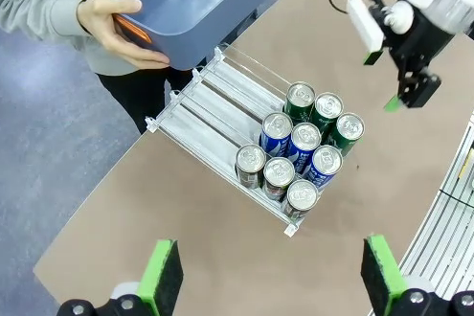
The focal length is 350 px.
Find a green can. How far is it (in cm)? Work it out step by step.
Pixel: (302, 95)
Edges: (286, 100), (312, 106)
Size in pixels = sqrt((312 - 286)^2 + (106 - 100)^2) = 27 px
Physical size ≈ 4.7 cm
Distance from the camera = focal length * physical size / size in pixels = 350 * 4.7 / 27 = 60.9 cm
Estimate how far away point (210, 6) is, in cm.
55.3
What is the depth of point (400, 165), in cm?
72.4
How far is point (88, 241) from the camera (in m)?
0.612
